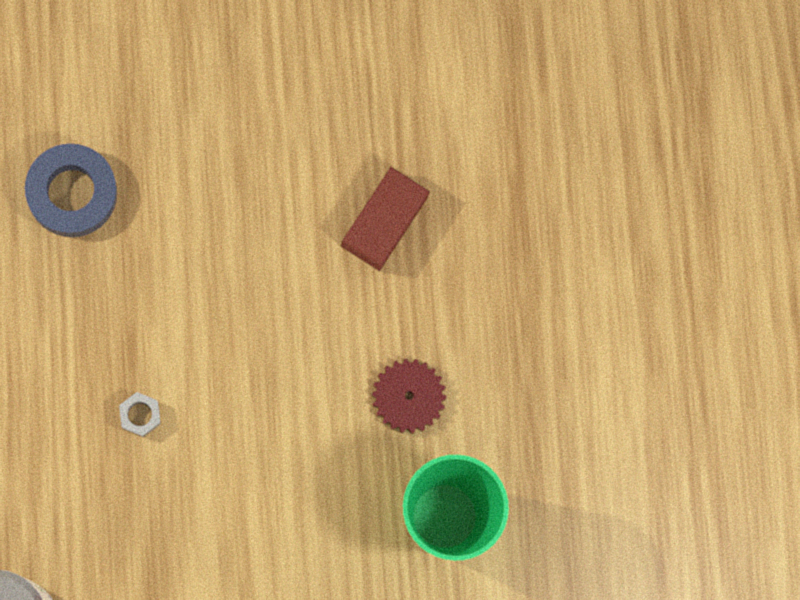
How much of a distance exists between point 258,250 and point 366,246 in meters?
0.08

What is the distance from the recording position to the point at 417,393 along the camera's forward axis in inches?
66.71

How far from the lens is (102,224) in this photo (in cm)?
170.4

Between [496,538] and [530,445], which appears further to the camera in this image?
[530,445]

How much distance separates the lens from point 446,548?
1.67 m

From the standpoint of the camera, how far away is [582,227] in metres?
1.73

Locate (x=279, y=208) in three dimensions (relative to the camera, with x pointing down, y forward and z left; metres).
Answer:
(-0.063, 1.717, 0.082)

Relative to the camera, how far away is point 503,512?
1602 mm

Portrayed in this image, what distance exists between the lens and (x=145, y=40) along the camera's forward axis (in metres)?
1.73

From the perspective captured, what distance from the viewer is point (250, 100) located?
1727mm

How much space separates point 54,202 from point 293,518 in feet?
0.89

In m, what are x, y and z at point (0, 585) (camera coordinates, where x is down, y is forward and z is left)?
(0.176, 1.547, 0.246)

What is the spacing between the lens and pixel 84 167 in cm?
169.4

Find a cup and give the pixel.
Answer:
(455,507)

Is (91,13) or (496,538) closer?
(496,538)

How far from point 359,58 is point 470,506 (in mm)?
319

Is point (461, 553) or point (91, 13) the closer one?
point (461, 553)

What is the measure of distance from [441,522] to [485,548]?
0.312ft
